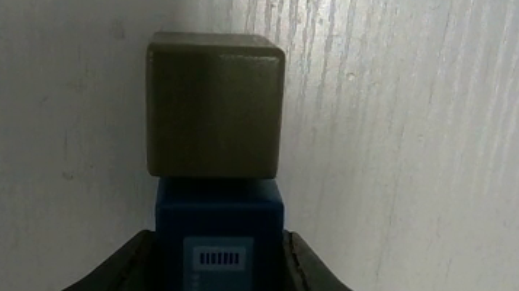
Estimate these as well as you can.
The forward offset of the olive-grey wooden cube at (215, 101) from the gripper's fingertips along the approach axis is 0.8 centimetres.
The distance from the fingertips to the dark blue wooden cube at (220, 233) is 1.8 centimetres.
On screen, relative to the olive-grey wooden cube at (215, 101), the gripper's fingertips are lower.
